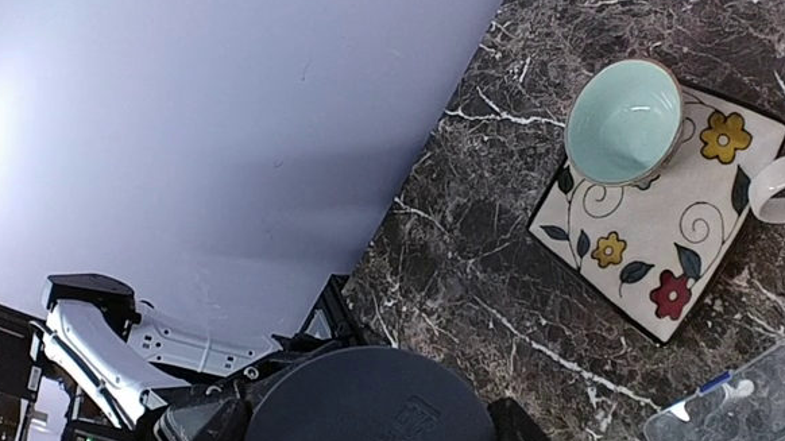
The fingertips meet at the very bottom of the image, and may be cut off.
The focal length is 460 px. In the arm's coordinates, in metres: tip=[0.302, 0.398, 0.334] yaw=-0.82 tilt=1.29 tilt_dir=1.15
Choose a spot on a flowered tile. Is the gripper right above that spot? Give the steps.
Flowered tile: at (648, 244)
Going straight down, the gripper lands at: (720, 412)
Gap right in the picture ≈ -0.021 m
Gap up in the picture ≈ 0.156 m
Picture right, in the arm's axes = (cos(yaw), sin(yaw)) = (cos(-0.82), sin(-0.82)) = (0.682, -0.731)
Picture up, in the arm's axes = (-sin(yaw), cos(yaw)) = (0.731, 0.682)
Move = gap right × picture right + gap up × picture up = -0.021 × (0.682, -0.731) + 0.156 × (0.731, 0.682) = (0.100, 0.122) m
Target = tip + move = (0.302, 0.398) + (0.100, 0.122) = (0.402, 0.520) m
Length of the move = √(0.100² + 0.122²) = 0.158 m
Lined up (within 0.02 m)? 0.158 ≥ 0.02, so no
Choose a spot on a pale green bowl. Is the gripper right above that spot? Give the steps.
Pale green bowl: at (625, 123)
Going straight down, the gripper lands at: (720, 412)
Gap right in the picture ≈ 0.010 m, after correcting for the viewing angle (in raw pixels, the point is left of the landing spot)
Gap up in the picture ≈ 0.259 m
Picture right, in the arm's axes = (cos(yaw), sin(yaw)) = (cos(-0.82), sin(-0.82)) = (0.682, -0.731)
Picture up, in the arm's axes = (-sin(yaw), cos(yaw)) = (0.731, 0.682)
Move = gap right × picture right + gap up × picture up = 0.010 × (0.682, -0.731) + 0.259 × (0.731, 0.682) = (0.196, 0.169) m
Target = tip + move = (0.302, 0.398) + (0.196, 0.169) = (0.498, 0.567) m
Length of the move = √(0.196² + 0.169²) = 0.259 m
Lined up (within 0.02 m)? 0.259 ≥ 0.02, so no
